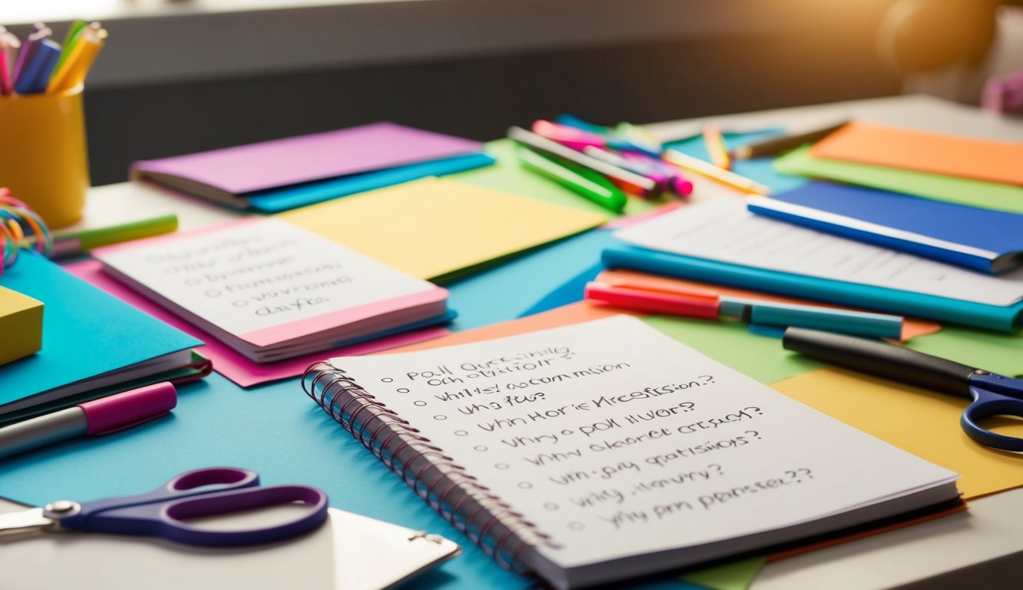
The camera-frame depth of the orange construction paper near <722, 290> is 686 millimeters.
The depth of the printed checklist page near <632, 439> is 540 millimeters.
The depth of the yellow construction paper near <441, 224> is 767 millimeters.
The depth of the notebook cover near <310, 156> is 886 millimeters.
